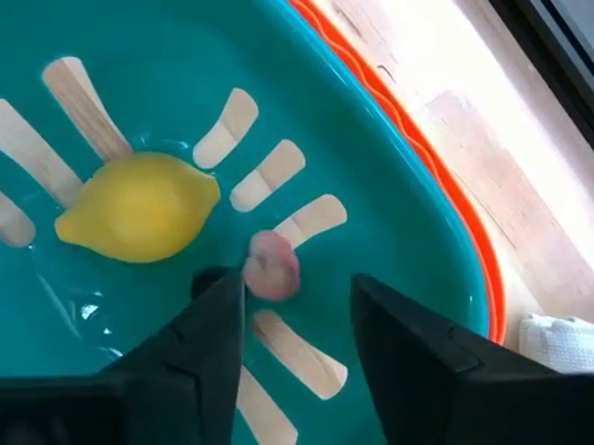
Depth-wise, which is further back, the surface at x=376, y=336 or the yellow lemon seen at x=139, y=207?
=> yellow lemon seen at x=139, y=207
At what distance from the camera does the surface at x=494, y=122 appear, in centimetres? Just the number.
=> 23.9
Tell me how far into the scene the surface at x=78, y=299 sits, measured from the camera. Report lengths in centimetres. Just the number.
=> 16.8
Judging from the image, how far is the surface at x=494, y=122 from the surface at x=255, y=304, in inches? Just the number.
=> 6.8
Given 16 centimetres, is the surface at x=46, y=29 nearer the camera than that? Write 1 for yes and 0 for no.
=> 1
